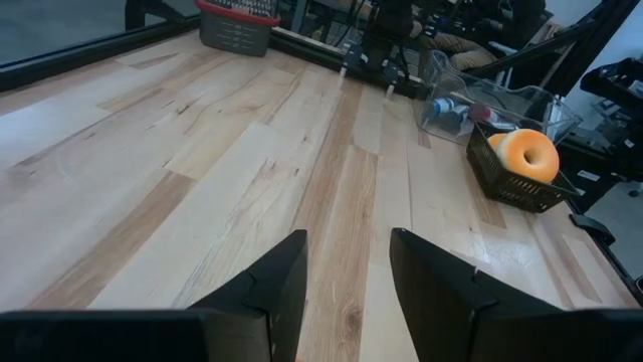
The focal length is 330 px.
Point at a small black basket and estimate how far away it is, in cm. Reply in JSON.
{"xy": [534, 196], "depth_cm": 43.5}
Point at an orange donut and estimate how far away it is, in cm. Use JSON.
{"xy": [527, 154], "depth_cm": 42.5}
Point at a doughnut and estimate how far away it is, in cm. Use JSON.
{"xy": [496, 139], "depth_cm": 47.5}
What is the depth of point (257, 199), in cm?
31.7
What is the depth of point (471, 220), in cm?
39.7
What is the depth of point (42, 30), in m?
2.281
